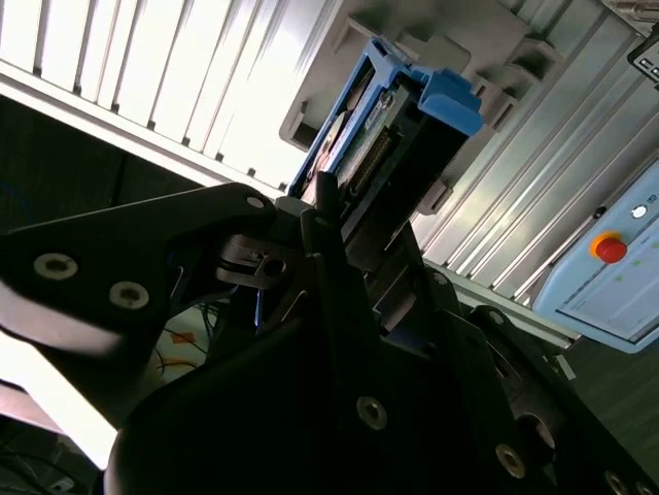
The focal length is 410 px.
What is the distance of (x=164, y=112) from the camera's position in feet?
1.44

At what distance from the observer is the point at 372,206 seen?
0.13 metres

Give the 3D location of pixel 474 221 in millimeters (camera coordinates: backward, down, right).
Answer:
(-507, -30, 181)

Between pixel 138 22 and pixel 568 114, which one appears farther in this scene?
pixel 568 114

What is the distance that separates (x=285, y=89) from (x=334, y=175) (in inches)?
12.58

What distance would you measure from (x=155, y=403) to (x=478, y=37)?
0.43 metres

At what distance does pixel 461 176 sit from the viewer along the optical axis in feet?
1.54

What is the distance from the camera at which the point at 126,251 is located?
78mm

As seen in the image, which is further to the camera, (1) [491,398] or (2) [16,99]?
(2) [16,99]

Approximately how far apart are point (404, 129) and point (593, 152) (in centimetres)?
44.3

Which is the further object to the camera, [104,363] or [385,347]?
[385,347]

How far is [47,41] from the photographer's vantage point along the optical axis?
0.40 metres

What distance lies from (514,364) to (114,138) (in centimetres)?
47.1

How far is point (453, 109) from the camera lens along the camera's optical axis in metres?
0.11

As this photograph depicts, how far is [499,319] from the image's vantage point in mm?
121

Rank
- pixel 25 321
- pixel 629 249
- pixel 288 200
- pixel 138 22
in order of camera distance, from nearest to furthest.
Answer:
pixel 25 321 → pixel 288 200 → pixel 138 22 → pixel 629 249

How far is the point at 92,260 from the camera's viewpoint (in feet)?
0.24

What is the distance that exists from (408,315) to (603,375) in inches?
89.92

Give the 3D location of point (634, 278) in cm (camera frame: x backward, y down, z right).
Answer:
(-51.9, 4.3, 39.4)

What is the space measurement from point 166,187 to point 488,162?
3.779ft

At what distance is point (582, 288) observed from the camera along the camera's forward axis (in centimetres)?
51.4

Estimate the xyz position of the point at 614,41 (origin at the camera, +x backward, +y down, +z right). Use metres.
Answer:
(-0.401, -0.202, 0.284)

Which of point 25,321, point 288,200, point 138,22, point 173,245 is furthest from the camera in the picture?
point 138,22
